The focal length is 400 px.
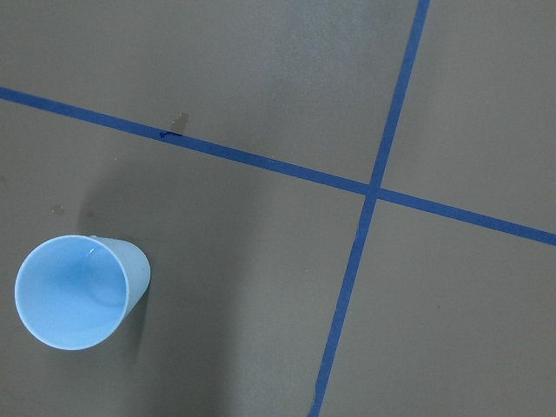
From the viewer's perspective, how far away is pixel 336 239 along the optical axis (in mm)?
350

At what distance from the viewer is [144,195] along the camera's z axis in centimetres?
34.7

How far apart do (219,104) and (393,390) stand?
0.960ft

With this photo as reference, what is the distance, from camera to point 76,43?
0.346 m

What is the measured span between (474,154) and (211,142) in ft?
0.754

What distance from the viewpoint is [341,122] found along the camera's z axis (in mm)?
349

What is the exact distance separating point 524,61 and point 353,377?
12.42 inches

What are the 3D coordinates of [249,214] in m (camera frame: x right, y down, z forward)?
(-0.025, 0.006, 0.349)

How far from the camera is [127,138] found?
347mm

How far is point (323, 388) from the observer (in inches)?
13.81

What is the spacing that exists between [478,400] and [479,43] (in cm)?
31.4

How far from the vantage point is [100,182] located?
347 millimetres

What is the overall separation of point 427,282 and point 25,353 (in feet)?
1.170

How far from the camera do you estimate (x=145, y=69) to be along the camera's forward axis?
0.347 metres

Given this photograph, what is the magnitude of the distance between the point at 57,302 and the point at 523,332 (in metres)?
0.387

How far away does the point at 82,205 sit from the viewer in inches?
13.66

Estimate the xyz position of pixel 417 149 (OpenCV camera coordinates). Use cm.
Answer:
(12.1, -5.0, 35.0)

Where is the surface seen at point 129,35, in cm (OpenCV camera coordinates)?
(-12.9, -14.9, 34.6)
